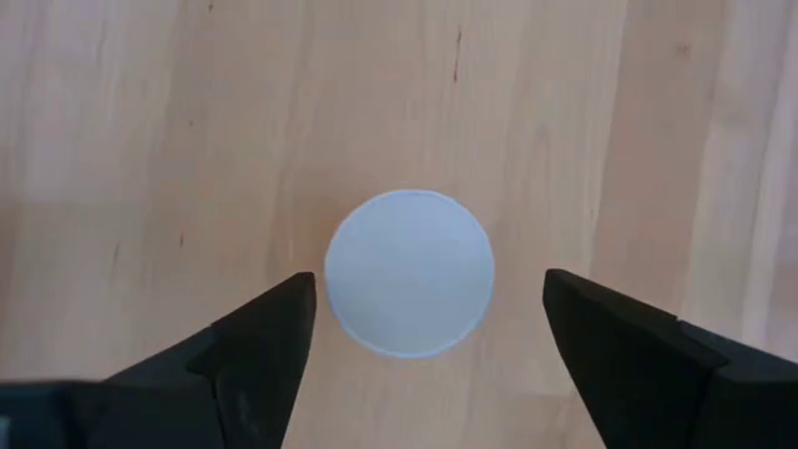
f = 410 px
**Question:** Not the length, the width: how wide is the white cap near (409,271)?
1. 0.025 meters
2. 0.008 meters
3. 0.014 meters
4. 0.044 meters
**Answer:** 4

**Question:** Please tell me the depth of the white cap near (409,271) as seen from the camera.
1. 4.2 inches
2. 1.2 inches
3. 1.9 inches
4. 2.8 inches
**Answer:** 1

